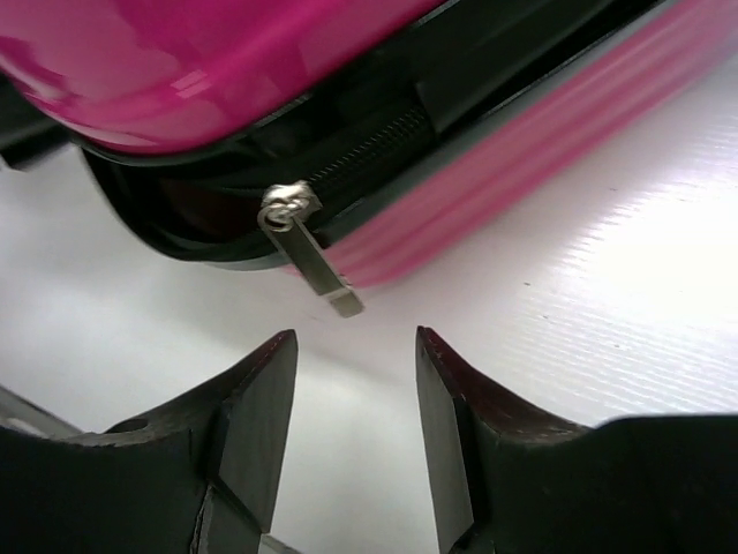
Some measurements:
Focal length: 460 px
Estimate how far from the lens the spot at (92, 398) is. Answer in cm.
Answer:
Approx. 28.1 centimeters.
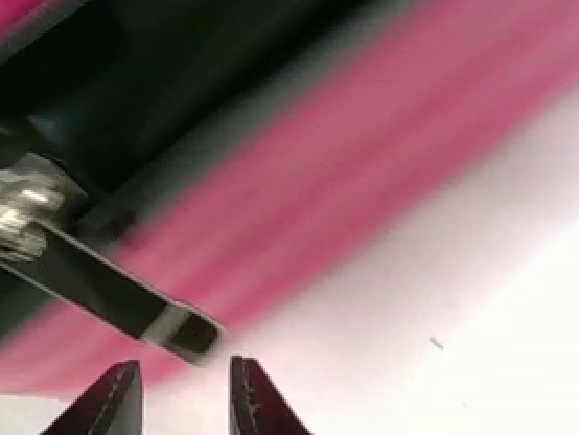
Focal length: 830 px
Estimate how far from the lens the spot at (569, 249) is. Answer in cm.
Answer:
Approx. 21.6 centimeters.
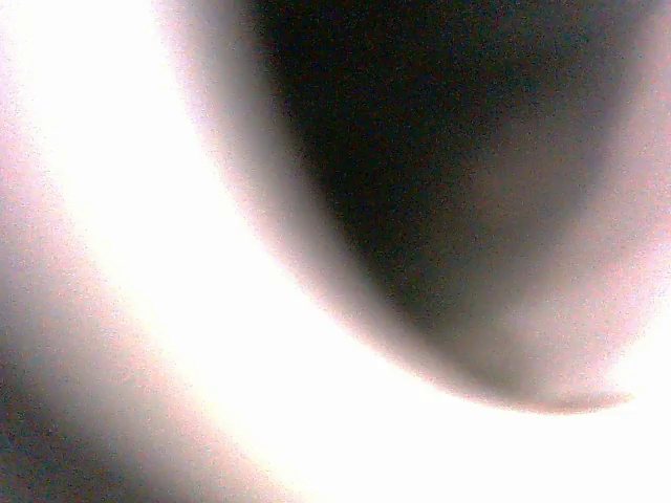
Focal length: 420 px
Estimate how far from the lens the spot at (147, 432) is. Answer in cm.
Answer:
Approx. 1.2 centimeters.
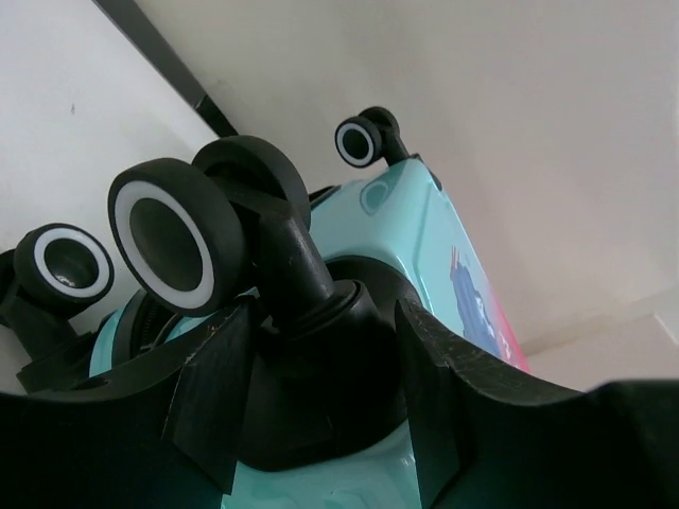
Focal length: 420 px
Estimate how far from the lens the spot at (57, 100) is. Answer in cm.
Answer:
Approx. 33.0 centimeters.
